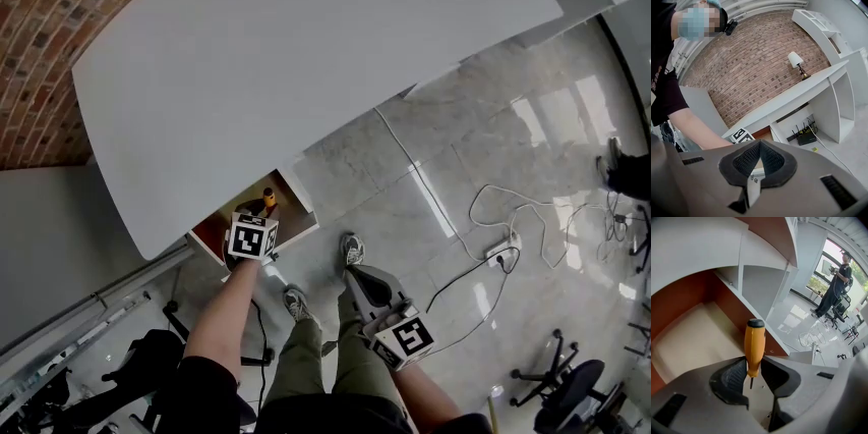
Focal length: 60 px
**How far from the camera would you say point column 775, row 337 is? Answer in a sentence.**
As far as I can tell, point column 775, row 337 is 0.134 m from the camera.

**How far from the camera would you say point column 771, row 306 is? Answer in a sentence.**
As far as I can tell, point column 771, row 306 is 0.720 m from the camera.

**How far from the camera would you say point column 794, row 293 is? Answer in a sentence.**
As far as I can tell, point column 794, row 293 is 2.369 m from the camera.

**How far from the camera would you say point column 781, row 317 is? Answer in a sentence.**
As far as I can tell, point column 781, row 317 is 1.130 m from the camera.

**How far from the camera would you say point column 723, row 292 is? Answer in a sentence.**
As far as I can tell, point column 723, row 292 is 0.130 m from the camera.

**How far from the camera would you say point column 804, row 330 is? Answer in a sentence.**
As far as I can tell, point column 804, row 330 is 1.073 m from the camera.

